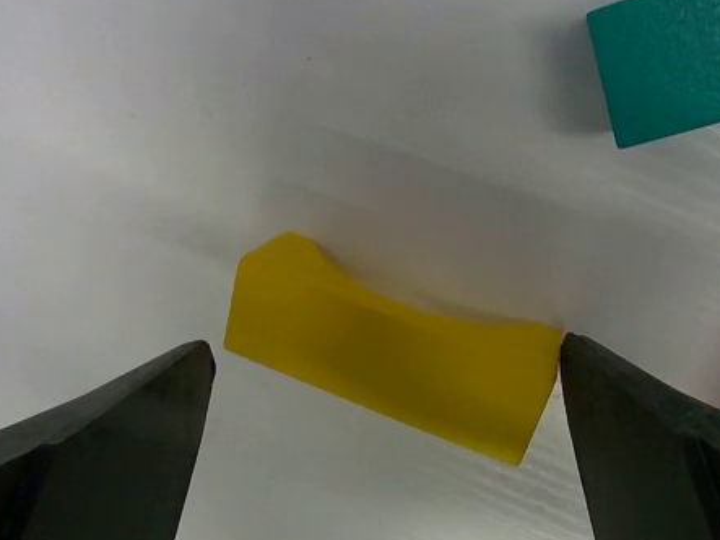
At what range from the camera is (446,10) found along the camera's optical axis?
13.7cm

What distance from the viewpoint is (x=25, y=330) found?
215 mm

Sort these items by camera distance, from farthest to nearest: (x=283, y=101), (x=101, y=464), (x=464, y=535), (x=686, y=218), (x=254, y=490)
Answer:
(x=254, y=490), (x=464, y=535), (x=283, y=101), (x=686, y=218), (x=101, y=464)

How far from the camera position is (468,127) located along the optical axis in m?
0.144

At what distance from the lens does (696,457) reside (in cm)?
7.8

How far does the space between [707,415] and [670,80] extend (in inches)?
2.20

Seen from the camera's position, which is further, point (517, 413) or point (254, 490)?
point (254, 490)

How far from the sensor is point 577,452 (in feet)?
0.438

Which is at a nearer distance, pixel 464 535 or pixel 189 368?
pixel 189 368

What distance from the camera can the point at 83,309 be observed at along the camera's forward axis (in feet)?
0.666

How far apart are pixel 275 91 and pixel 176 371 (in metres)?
0.070

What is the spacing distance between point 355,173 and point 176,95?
0.051 meters

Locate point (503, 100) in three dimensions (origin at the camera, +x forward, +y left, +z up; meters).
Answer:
(0.139, -0.032, 0.037)

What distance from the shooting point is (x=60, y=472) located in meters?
0.088

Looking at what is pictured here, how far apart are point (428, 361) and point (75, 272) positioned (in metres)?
0.116

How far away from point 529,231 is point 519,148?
1.9 cm

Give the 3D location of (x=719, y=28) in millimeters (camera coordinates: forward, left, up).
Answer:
(100, -59, 40)

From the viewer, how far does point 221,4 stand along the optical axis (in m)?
0.154

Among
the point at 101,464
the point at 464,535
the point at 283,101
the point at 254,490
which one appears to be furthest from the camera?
the point at 254,490

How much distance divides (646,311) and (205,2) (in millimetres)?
127

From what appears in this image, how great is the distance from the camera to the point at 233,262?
178 mm

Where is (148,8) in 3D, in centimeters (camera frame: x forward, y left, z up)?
(16.1, 5.2, 6.4)

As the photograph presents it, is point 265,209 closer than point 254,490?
Yes
